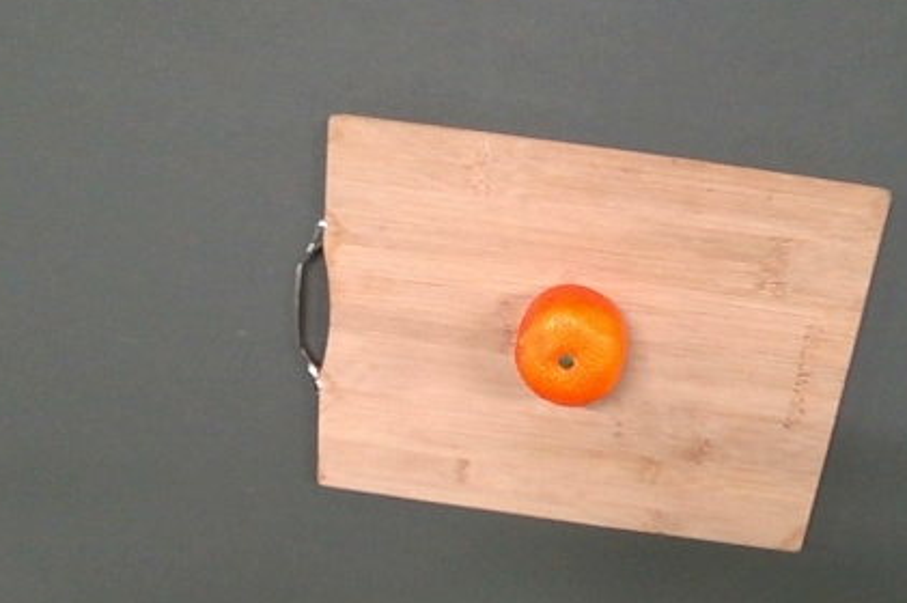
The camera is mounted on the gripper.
If the arm's fingers were set just wide enough for the orange located at (571, 345), would they be too narrow for the board located at (724, 268)? yes
If the board located at (724, 268) were set centered on the orange located at (571, 345), would some of the orange located at (571, 345) still show around it when seen from above? no
